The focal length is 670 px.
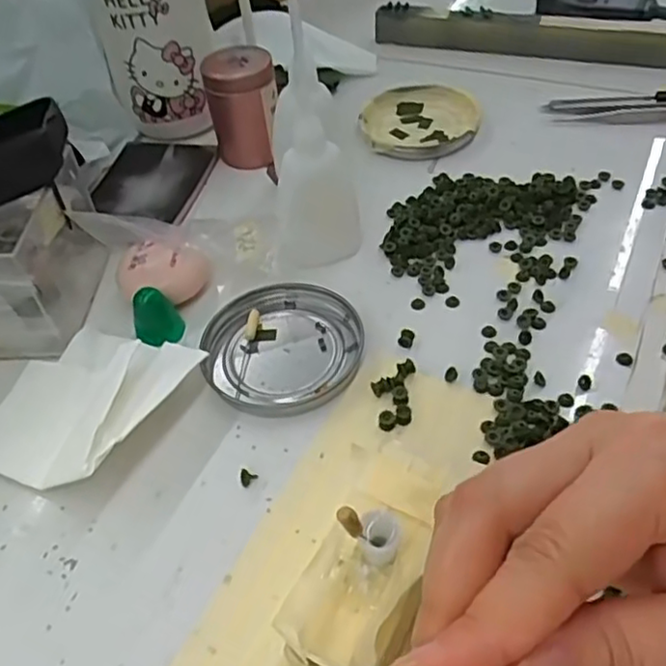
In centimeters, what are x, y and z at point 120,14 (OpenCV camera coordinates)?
(-13.0, -19.4, 40.9)

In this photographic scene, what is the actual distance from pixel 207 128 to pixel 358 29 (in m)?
0.266

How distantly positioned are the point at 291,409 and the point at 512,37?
1.194 ft

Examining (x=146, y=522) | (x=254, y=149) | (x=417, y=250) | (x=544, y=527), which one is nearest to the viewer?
(x=544, y=527)

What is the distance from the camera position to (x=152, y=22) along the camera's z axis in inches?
16.23

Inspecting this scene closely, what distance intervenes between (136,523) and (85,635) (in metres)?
0.046

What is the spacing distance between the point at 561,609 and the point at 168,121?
0.409m

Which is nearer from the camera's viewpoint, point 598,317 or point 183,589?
point 183,589

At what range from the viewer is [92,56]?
444mm

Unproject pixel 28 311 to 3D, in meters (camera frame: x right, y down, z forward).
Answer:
(-0.146, -0.010, 0.320)

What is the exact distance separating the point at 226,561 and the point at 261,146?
0.898 feet

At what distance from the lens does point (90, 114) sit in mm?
462

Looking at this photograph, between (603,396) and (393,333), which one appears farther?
(393,333)

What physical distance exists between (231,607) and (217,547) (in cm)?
2.5

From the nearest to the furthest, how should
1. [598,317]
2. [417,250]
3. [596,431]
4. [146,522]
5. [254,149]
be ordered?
[596,431], [146,522], [598,317], [417,250], [254,149]

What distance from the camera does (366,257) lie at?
1.229ft

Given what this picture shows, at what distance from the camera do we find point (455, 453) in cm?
28.6

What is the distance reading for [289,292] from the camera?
1.163ft

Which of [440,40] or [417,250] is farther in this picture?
[440,40]

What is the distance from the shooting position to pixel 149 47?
0.423 meters

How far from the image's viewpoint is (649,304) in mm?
335

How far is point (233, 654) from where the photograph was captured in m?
0.241

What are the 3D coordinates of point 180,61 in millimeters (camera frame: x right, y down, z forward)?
(-99, -177, 435)
